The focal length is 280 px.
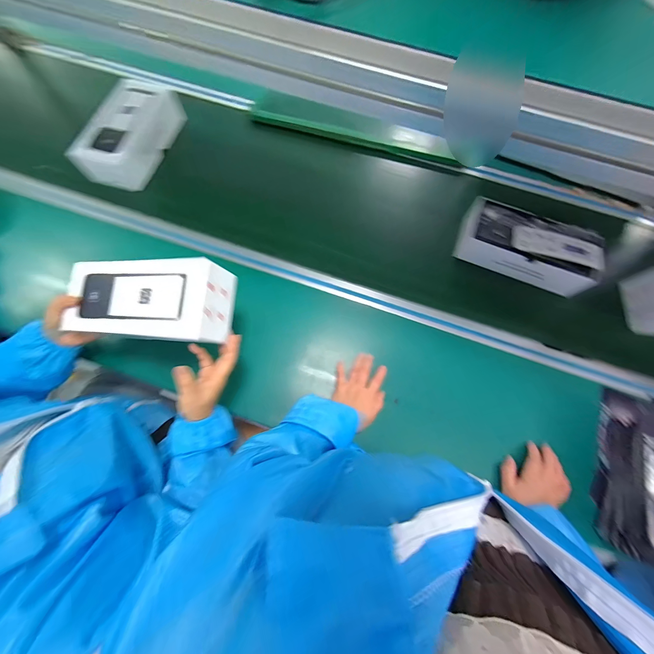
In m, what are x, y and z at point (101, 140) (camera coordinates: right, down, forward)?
(-0.505, -0.417, 0.621)

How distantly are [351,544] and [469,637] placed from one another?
0.222ft

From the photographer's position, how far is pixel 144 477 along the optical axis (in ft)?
1.576

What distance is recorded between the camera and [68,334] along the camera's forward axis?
1.530 ft

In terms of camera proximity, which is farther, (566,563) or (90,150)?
(90,150)

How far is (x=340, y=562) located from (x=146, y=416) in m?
0.561

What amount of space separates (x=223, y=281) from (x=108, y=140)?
1.656 ft

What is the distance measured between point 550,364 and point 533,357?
41 mm

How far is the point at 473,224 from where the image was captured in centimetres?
61.0

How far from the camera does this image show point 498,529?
8.82 inches

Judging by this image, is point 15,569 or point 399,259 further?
point 399,259

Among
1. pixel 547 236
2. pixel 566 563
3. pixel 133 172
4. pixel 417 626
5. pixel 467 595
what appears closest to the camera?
pixel 417 626

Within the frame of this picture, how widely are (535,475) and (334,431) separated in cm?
36.9

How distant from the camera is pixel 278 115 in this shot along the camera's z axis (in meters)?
0.761

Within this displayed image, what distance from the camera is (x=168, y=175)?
2.419 ft

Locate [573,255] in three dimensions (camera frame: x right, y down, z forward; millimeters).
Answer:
(519, -151, 584)

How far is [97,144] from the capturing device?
2.035ft

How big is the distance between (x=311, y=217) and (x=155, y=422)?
0.683 meters

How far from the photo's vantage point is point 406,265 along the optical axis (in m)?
0.776

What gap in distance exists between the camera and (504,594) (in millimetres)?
154

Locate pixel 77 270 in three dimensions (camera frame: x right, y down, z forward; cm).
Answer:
(-41.6, -9.5, 46.3)

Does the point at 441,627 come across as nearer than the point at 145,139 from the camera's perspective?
Yes

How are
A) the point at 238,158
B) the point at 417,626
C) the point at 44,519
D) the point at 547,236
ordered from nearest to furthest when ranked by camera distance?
the point at 417,626
the point at 44,519
the point at 547,236
the point at 238,158
